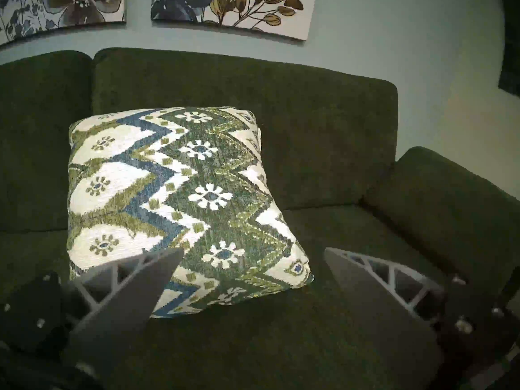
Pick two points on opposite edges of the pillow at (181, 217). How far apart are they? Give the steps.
True size: about 34.5 cm
Edge pixels: (160, 108), (199, 311)
Apparent size = sqrt((199 - 160)^2 + (311 - 108)^2) = 207 px
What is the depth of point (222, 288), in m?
0.312
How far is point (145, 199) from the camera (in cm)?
28.8
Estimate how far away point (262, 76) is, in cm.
57.6
